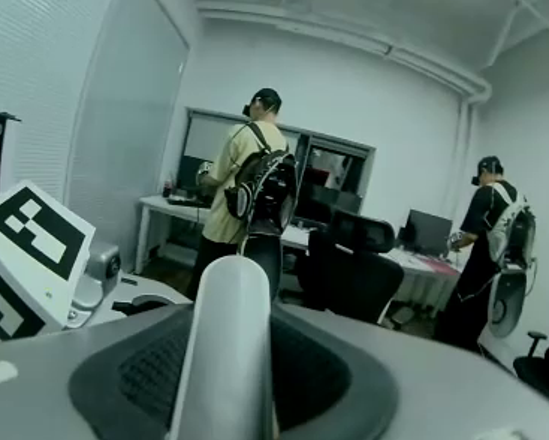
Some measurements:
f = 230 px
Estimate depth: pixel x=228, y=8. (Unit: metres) approx. 1.69 m
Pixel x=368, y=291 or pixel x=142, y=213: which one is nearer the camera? pixel x=368, y=291
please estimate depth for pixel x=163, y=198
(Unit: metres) approx. 2.10 m
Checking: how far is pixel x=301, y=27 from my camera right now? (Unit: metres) approx. 1.90 m
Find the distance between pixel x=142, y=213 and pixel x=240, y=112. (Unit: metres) approx. 1.50 m
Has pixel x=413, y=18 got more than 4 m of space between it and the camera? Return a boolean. false
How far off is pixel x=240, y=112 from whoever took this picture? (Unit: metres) approx. 2.33 m
